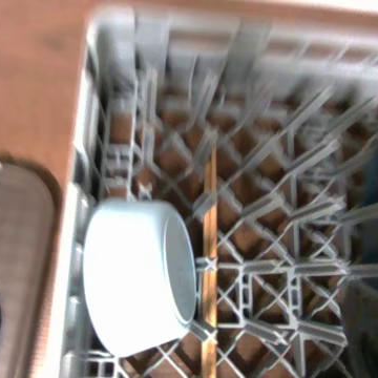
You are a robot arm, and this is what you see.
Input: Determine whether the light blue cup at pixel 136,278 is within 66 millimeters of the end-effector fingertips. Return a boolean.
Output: False
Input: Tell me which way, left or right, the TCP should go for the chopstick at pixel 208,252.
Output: Right
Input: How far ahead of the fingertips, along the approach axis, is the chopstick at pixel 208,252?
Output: Approx. 194 millimeters
